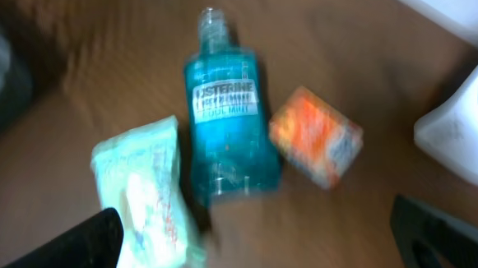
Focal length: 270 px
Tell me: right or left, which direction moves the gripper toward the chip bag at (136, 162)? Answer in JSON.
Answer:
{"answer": "left"}
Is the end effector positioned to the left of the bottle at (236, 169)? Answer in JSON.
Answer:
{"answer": false}
